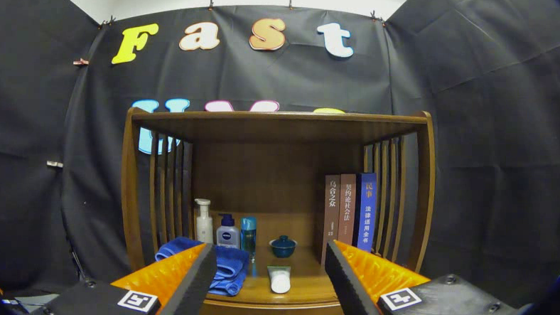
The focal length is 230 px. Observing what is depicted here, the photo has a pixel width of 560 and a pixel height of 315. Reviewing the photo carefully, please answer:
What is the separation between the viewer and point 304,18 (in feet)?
4.195

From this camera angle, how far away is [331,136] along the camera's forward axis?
1.821ft

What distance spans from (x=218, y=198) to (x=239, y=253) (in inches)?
10.20

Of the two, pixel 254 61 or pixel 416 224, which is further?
pixel 254 61

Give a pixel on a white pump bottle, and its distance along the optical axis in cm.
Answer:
[203,221], 56.1 cm

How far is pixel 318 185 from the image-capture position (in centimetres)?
64.3

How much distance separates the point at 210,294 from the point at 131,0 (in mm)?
2331

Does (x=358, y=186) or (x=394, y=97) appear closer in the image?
(x=358, y=186)

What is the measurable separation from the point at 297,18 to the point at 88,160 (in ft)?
5.333

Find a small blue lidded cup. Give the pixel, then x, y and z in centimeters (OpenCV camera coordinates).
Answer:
(282, 246), at (0.8, 26.9, 57.3)

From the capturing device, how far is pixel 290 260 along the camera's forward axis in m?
0.568

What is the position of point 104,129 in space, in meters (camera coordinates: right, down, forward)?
(-0.945, -0.160, 0.985)

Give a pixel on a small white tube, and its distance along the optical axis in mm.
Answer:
[278,279], 428 mm

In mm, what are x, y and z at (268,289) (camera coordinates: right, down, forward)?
(-20, 310, 406)

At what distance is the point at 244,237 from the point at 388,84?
1.254 m

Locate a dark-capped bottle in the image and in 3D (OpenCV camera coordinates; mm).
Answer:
(228, 232), at (-135, 231, 580)

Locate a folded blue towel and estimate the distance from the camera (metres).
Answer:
(228,267), 0.398 metres

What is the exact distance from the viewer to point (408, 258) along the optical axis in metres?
0.364

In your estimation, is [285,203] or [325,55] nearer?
[285,203]

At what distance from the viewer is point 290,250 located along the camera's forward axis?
1.889 feet

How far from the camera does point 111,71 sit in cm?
104.3

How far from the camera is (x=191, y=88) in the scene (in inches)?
43.92
